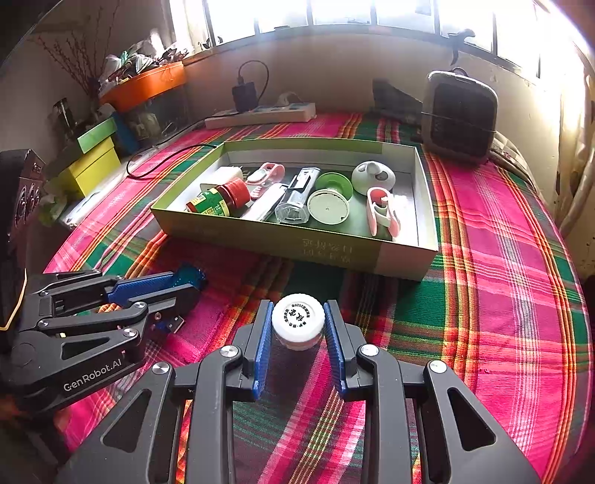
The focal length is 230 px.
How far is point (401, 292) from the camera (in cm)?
14.4
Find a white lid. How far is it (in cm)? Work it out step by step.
Position in the image: (327, 205)
Edge pixels: (310, 195), (346, 218)
Apparent size = √((346 − 310)² + (218 − 195)²) = 43 px
Physical size ≈ 3.4 cm
Distance from the camera = focal length × physical size ÷ apparent size = 230 × 3.4 ÷ 43 = 18.2 cm
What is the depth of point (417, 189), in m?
0.191
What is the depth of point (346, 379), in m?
0.070
